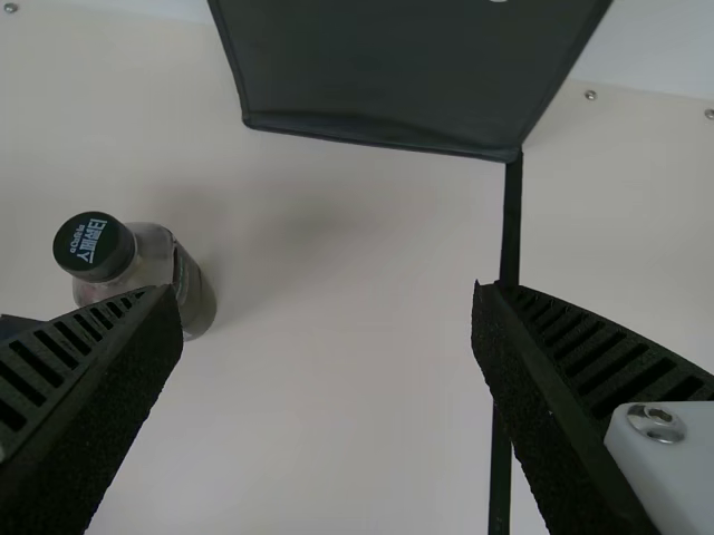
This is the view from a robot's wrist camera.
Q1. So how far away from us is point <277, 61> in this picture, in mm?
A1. 379

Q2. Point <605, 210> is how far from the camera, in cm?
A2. 45.4

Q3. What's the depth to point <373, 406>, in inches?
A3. 14.9

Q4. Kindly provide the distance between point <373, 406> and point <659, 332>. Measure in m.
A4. 0.281

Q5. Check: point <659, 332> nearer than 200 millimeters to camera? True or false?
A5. false

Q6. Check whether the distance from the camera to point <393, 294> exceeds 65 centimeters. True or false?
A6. false

